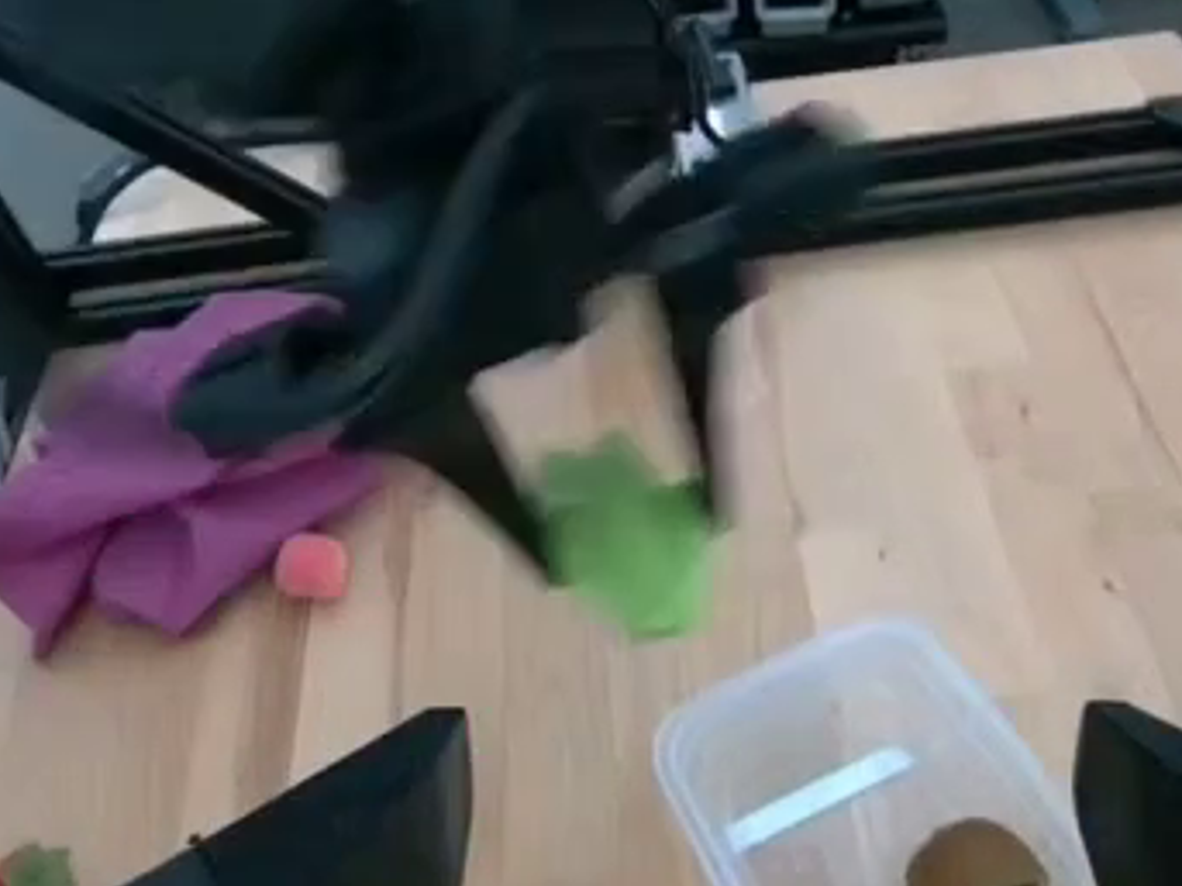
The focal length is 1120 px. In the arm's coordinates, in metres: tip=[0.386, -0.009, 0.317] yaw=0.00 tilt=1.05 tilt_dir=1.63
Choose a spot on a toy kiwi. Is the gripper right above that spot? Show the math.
Toy kiwi: pixel (976, 877)
Spot straight below the gripper: below the picture
Error right in the picture ≈ 0.066 m
Error up in the picture ≈ 0.103 m
Picture right, in the arm's axes = (cos(yaw), sin(yaw)) = (cos(0.00), sin(0.00)) = (1.000, 0.000)
Picture up, in the arm's axes = (-sin(yaw), cos(yaw)) = (0.000, 1.000)
Move = error right · picture right + error up · picture up = 0.066 · (1.000, 0.000) + 0.103 · (0.000, 1.000) = (0.066, 0.103) m
New position = tip + move = (0.386, -0.009) + (0.066, 0.103) = (0.452, 0.094) m
Length of the move = √(0.066² + 0.103²) = 0.122 m
Lined up (within 0.02 m)? 0.122 ≥ 0.02, so no
